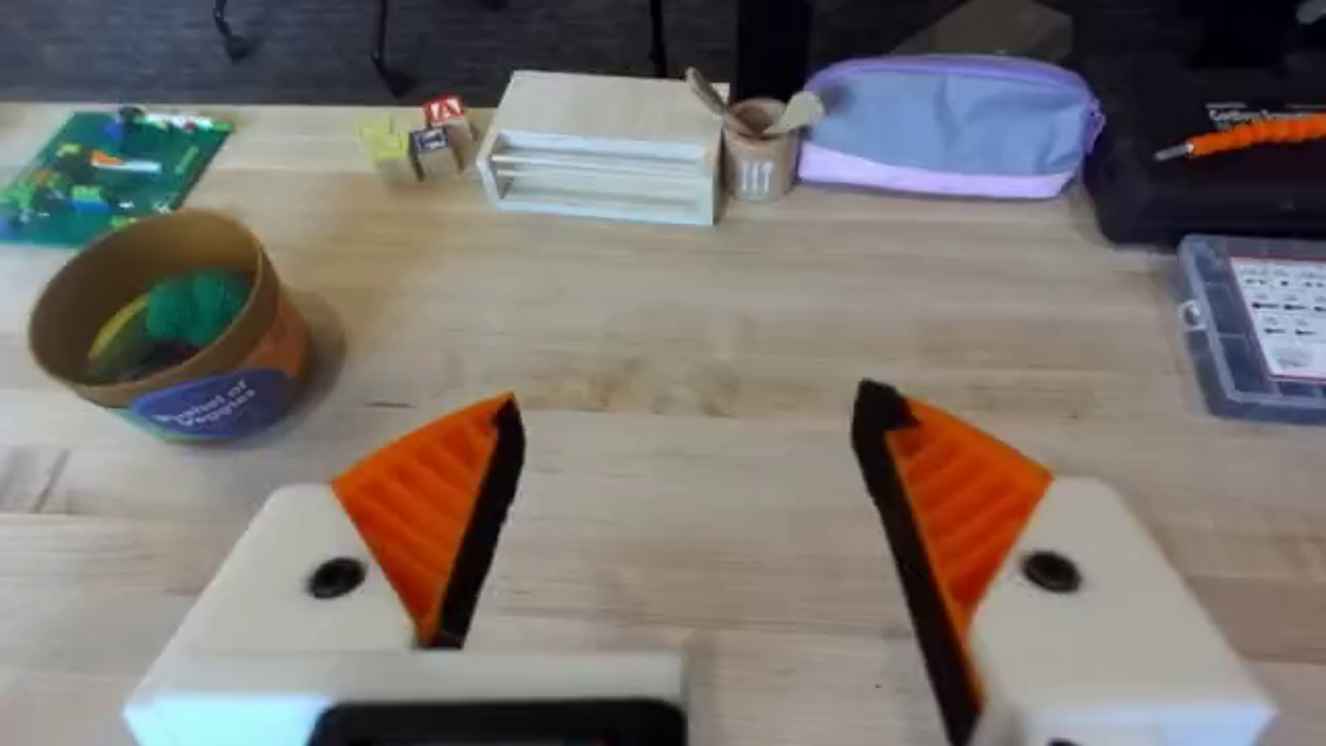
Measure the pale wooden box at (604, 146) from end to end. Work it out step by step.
Physical size: about 19.0 cm
Endpoints: (485, 137), (718, 155)
Apparent size = sqrt((718 - 485)^2 + (155 - 137)^2) = 234 px
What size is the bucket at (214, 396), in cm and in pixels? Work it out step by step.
Physical size: about 14.6 cm
Endpoints: (132, 419), (231, 221)
Apparent size = sqrt((231 - 132)^2 + (419 - 221)^2) = 221 px
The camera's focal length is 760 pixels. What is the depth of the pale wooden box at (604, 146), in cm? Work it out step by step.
Depth = focal length * physical size / apparent size = 760 * 19.0 / 234 = 61.7 cm
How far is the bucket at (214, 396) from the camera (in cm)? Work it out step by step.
Depth = focal length * physical size / apparent size = 760 * 14.6 / 221 = 50.2 cm
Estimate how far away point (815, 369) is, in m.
0.55
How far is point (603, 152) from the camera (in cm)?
61.8
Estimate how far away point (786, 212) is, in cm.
63.3
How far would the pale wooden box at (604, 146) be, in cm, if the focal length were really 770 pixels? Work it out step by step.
Depth = focal length * physical size / apparent size = 770 * 19.0 / 234 = 62.5 cm
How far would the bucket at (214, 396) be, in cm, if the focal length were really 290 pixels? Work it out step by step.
Depth = focal length * physical size / apparent size = 290 * 14.6 / 221 = 19.2 cm
